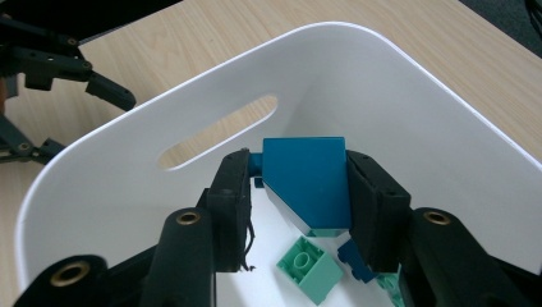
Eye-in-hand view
Input: Is the green block located at column 307, row 264 small enough across to fit between gripper fingers set to 3 centimeters?
Output: no
Input: Given the location of the green block located at column 307, row 264, what camera-frame translation (left/right, up/down, forward/back) would bring the blue block located at column 349, row 252 to it?
Output: 3.4 centimeters left, 0.5 centimeters down, 1.0 centimeters back
